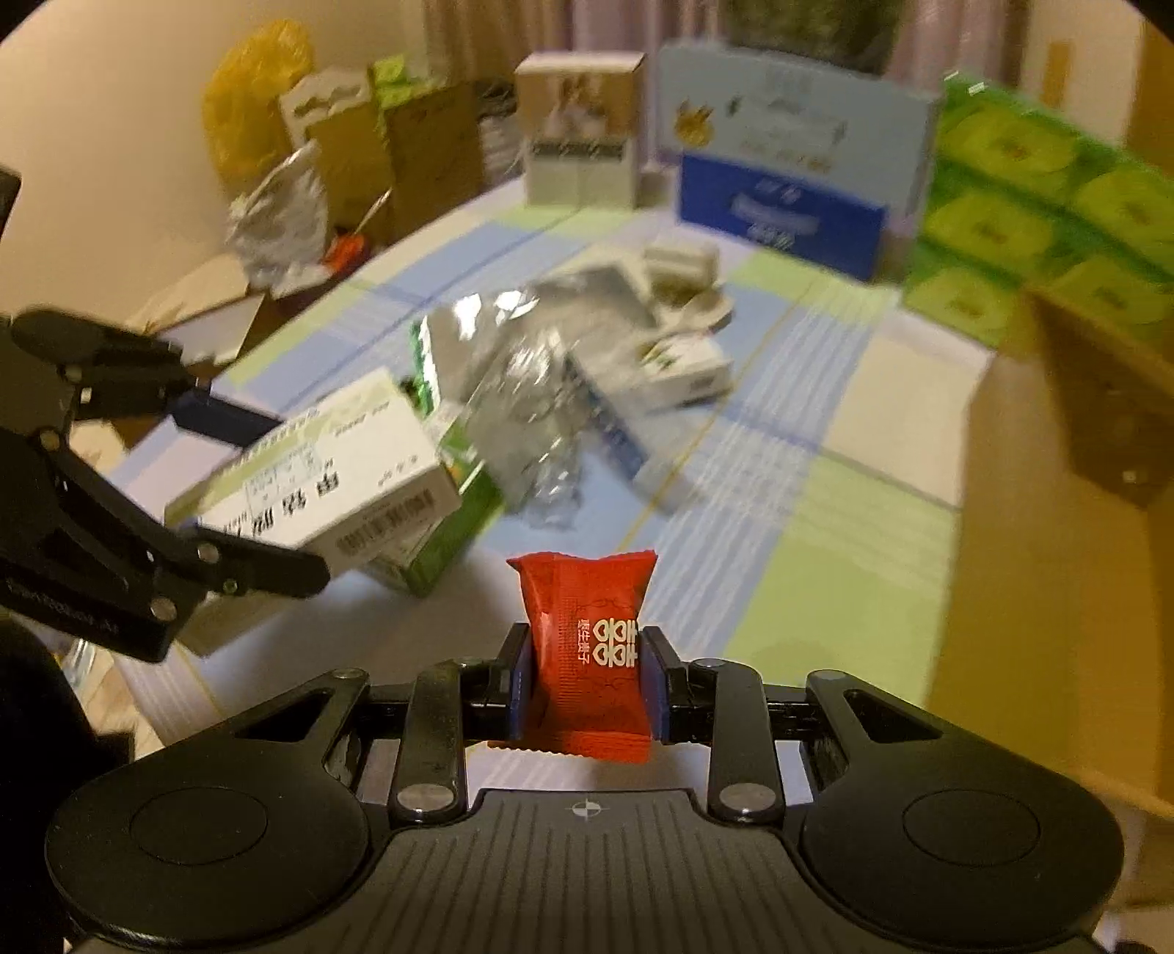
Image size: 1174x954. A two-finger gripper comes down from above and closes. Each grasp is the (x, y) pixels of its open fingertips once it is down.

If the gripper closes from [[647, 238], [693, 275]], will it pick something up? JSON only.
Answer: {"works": false, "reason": "finger_hits_object"}

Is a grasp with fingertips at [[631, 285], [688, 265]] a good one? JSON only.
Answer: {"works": true}

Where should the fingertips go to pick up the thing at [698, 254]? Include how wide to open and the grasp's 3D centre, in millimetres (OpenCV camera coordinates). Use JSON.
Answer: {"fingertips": [[673, 299], [727, 272]], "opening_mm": 74, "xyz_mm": [95, -179, 412]}

